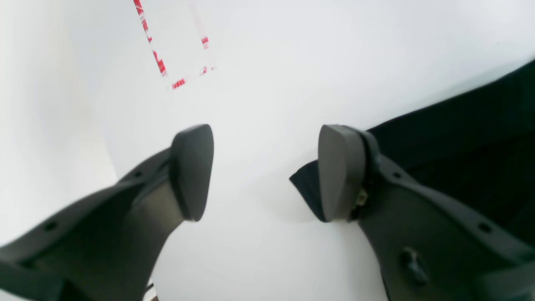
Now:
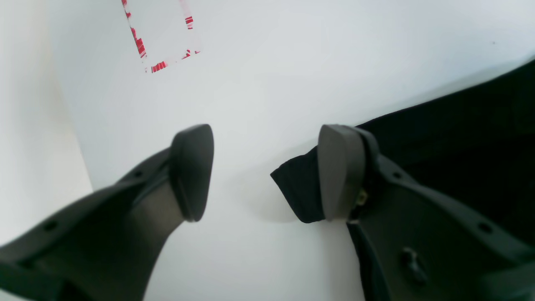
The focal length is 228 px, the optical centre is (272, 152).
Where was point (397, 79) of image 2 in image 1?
[405, 83]
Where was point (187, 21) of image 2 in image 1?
[203, 42]
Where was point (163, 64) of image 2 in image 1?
[182, 81]
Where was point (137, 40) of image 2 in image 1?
[158, 61]
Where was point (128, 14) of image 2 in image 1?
[149, 39]
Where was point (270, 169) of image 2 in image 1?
[289, 173]
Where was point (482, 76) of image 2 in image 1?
[488, 76]
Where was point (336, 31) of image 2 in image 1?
[344, 41]
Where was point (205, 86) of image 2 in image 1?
[223, 99]
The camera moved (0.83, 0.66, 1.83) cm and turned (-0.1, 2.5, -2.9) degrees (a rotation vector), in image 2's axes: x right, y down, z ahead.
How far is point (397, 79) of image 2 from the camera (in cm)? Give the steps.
Match in image 1: (405, 83)
Lens distortion: small
Corrected for the turn = (405, 83) rotated by (0.1, -2.5, 2.9) degrees = (395, 91)
Disparity in y = 91 - 79 = 12 px
Pixels from centre = 91 - 152 = -61 px
Depth = (focal length × move down - pixels from centre × move ahead) / disparity = (228 × 0.66 - (-61) × 1.83) / 12 = (150.48 - (-111.63)) / 12 = 262.11 / 12 = 21.8 cm
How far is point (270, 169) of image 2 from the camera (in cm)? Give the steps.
Match in image 1: (289, 173)
Lens distortion: small
Corrected for the turn = (289, 173) rotated by (0.1, -2.5, 2.9) degrees = (278, 173)
Disparity in x = 278 - 270 = 8 px, too small to triangulate
Depth ≈ 26.1 cm
